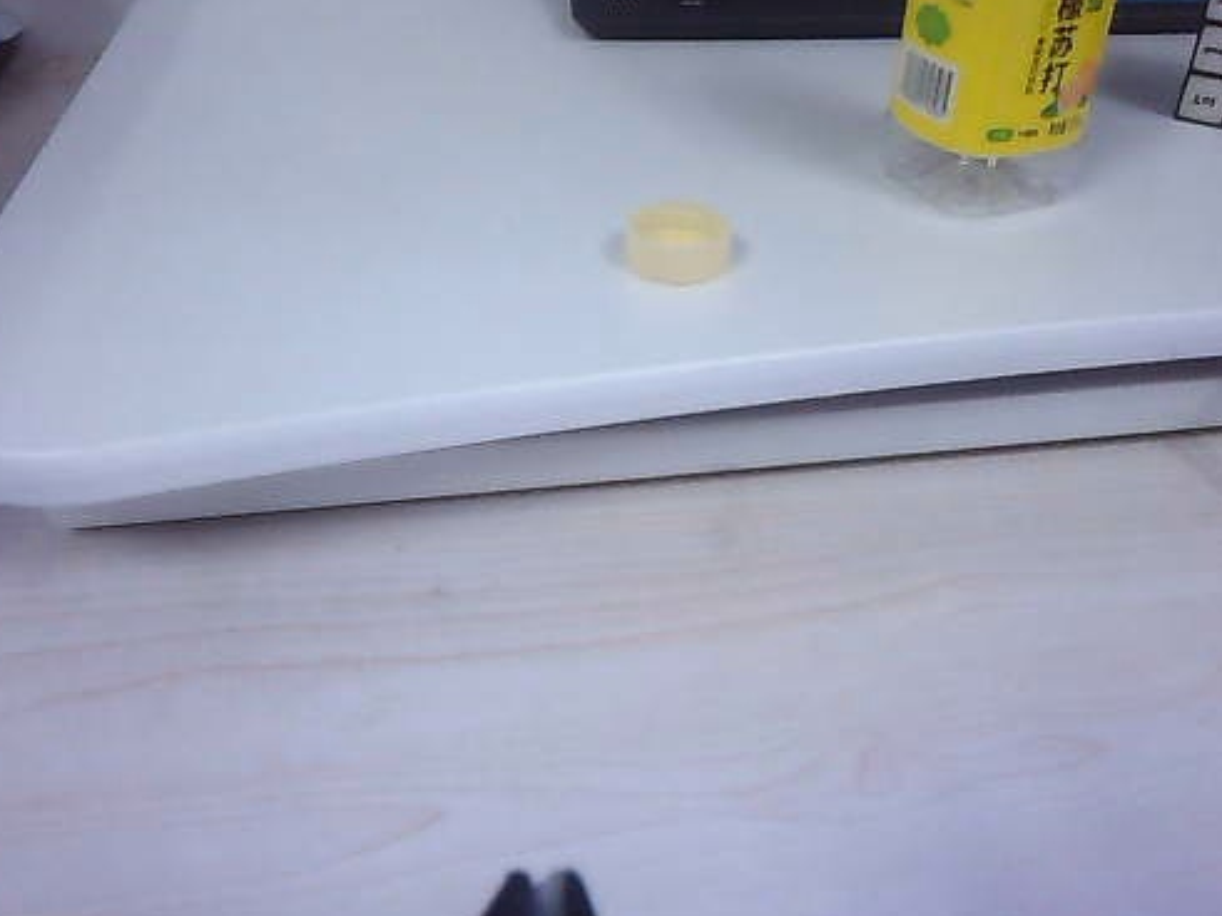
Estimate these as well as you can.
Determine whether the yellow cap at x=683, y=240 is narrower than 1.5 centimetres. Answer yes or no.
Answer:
No
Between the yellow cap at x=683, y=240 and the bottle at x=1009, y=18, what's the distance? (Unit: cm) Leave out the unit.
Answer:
11.8
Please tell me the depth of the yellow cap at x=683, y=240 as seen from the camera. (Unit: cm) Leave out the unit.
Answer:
33.6
